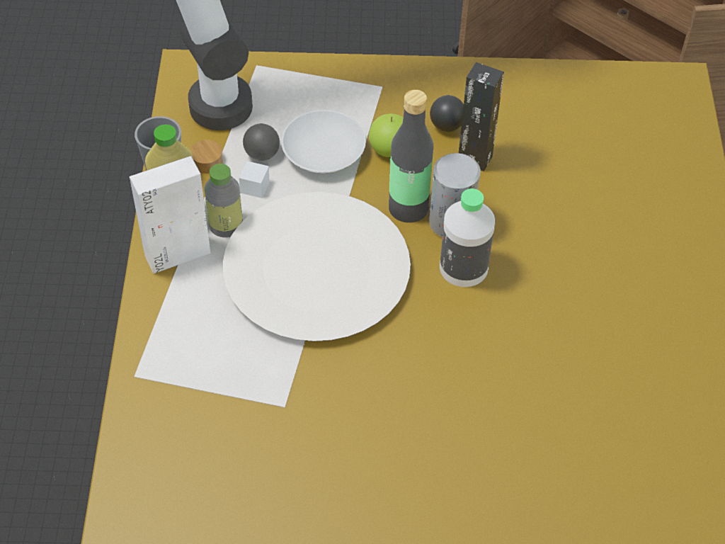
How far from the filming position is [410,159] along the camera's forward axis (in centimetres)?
182.8

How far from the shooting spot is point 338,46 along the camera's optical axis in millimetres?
3458

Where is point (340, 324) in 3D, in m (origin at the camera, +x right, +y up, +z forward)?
(-0.031, -0.073, 1.809)

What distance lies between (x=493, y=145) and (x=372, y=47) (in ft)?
4.997

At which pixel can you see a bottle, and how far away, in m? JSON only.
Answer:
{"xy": [223, 201], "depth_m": 1.850}

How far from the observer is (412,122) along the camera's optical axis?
1790mm

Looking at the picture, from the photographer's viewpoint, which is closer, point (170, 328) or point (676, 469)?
point (676, 469)

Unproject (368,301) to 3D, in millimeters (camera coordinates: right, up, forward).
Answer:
(8, -41, 1837)

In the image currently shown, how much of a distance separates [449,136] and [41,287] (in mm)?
1290

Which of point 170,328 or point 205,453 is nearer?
point 205,453

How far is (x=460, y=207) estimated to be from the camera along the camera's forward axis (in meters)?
1.779

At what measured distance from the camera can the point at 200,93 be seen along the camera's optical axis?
2.044 meters

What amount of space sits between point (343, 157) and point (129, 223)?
1197 mm

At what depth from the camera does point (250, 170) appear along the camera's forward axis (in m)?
1.949

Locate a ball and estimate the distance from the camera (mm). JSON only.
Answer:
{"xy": [447, 112], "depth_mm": 2008}

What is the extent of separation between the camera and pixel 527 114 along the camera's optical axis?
207.6 cm

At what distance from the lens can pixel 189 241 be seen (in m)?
1.854

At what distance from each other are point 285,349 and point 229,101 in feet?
1.465
